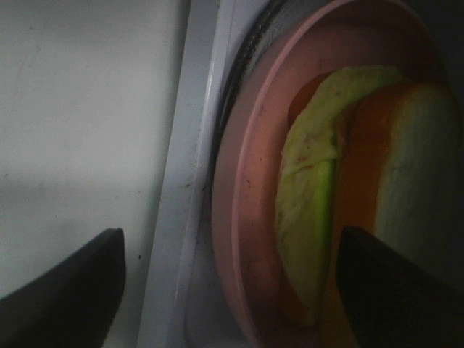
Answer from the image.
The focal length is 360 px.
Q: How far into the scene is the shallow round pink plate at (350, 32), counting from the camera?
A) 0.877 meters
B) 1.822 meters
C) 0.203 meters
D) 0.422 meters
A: C) 0.203 meters
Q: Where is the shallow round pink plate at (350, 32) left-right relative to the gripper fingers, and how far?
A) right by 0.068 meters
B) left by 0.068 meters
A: A) right by 0.068 meters
